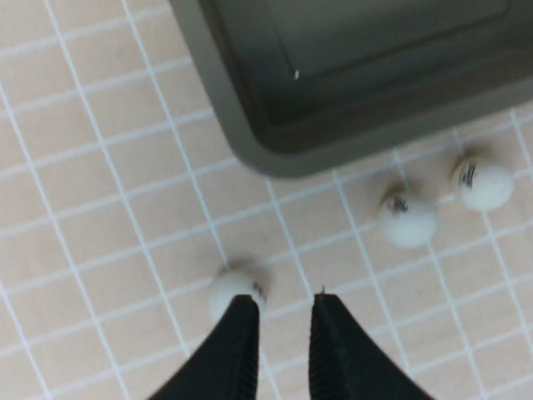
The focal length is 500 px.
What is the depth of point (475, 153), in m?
0.367
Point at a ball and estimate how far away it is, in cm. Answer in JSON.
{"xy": [482, 179], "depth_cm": 33.2}
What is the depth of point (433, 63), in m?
0.363
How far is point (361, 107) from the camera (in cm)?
35.4
